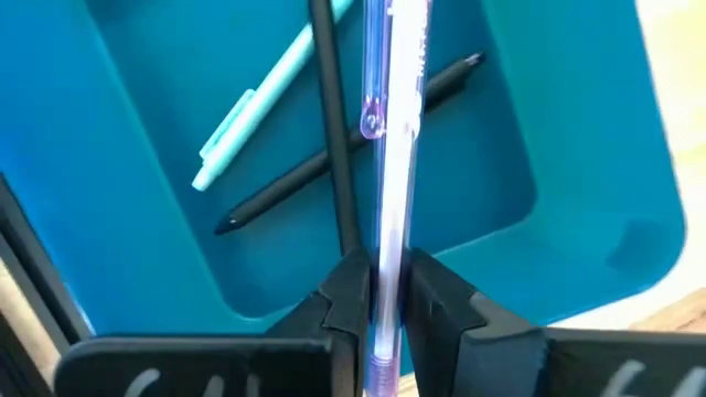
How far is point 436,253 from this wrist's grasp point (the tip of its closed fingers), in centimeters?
7.6

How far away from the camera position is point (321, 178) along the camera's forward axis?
0.560 feet

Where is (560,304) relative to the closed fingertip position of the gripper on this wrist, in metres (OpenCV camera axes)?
(0.059, 0.015, 0.009)

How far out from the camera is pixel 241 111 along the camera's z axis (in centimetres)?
15.8

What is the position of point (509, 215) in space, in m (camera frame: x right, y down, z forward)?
(0.076, 0.007, 0.176)

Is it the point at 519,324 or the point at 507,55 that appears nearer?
the point at 519,324

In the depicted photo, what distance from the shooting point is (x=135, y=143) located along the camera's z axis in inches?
6.29

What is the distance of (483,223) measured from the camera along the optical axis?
0.177m

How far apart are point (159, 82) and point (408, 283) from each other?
0.480 feet

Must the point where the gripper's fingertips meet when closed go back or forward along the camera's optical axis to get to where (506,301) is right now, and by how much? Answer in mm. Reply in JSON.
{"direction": "forward", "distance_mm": 20}

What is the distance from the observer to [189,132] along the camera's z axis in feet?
0.544

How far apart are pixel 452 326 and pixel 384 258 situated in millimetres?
28

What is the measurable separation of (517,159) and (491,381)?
14.0 centimetres

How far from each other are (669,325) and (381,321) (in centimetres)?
19.0

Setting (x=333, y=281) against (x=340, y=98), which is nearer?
(x=333, y=281)

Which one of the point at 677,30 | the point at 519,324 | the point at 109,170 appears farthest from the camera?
the point at 677,30

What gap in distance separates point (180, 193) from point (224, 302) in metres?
0.058

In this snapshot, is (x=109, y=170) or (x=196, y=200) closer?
(x=109, y=170)

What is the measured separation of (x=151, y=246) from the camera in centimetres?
15.3

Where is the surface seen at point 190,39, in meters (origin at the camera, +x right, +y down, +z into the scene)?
(-0.074, -0.073, 0.159)

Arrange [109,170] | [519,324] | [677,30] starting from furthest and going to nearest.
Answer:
[677,30] > [109,170] > [519,324]

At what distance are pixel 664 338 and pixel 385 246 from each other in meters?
0.057

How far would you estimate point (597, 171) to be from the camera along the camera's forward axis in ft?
0.434

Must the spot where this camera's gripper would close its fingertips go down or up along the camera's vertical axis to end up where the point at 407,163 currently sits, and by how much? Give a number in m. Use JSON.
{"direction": "up", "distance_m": 0.028}

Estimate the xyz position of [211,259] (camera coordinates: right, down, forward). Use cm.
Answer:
(-7.1, 2.9, 17.6)

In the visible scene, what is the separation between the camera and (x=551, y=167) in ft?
0.520

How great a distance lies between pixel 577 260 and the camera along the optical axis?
137mm
